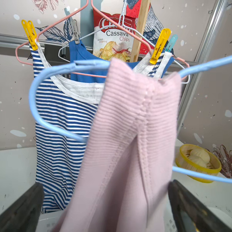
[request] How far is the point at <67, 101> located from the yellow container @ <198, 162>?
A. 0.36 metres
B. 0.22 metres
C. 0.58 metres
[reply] C
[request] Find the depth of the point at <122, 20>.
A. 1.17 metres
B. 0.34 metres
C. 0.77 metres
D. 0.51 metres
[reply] D
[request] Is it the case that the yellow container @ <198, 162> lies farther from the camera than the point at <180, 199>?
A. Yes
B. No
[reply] A
